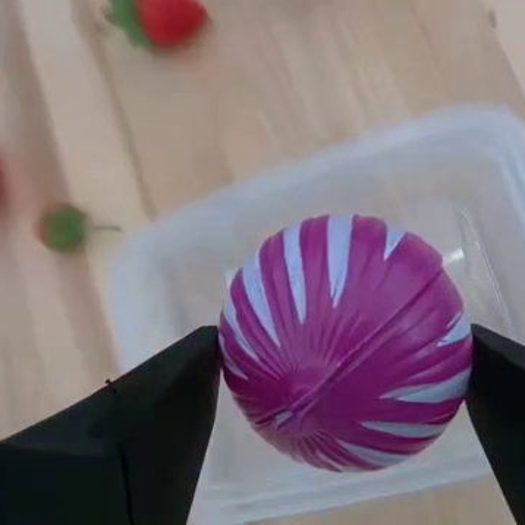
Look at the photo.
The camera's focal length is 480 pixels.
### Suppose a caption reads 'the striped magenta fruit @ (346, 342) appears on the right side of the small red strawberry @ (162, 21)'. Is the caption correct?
Yes

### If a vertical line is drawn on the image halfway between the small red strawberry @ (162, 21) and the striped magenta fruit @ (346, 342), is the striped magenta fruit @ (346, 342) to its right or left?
Right

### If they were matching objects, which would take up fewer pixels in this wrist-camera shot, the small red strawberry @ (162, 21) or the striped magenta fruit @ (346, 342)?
The small red strawberry

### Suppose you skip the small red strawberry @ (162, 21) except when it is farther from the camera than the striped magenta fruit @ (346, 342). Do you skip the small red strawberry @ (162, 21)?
No

